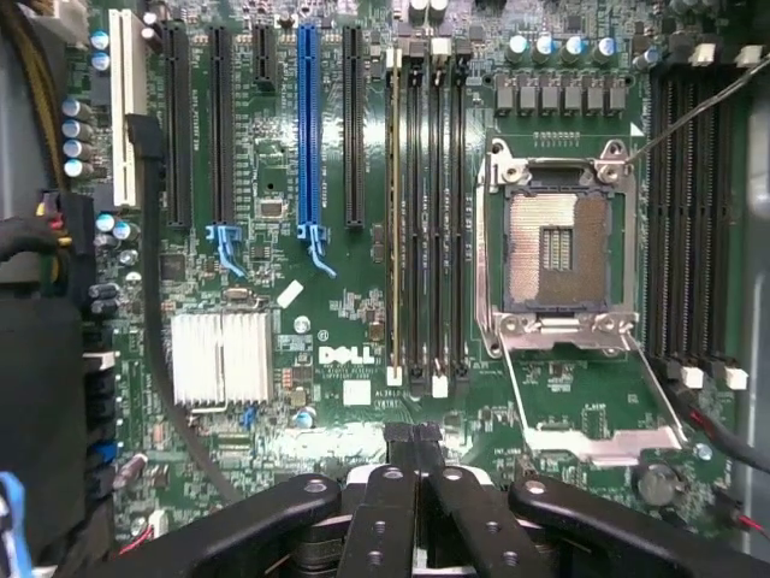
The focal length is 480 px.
1. Looking at the picture, what's the actual width of the silver heatsink at (220, 349) in inches?
1.8
2. Estimate the true distance between the motherboard at (418, 231) and the silver heatsink at (220, 349). Answer in inches.
4.2
3. How far does the motherboard lie from the point of view of this shot in inches?
8.8
